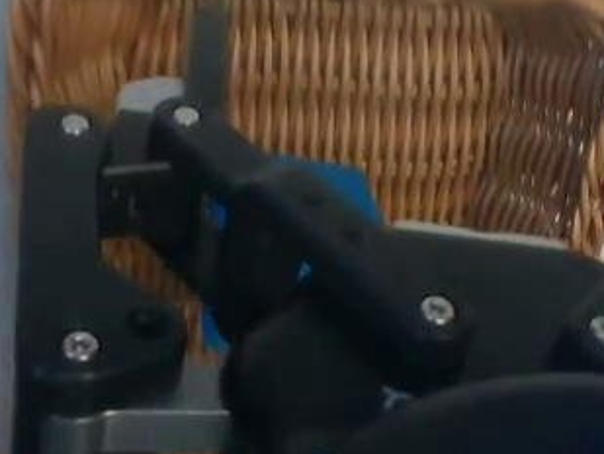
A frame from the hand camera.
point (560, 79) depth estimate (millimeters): 383
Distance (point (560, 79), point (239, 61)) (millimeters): 104
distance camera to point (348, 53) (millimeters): 397
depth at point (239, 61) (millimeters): 393
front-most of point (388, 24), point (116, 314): point (116, 314)
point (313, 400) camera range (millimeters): 135
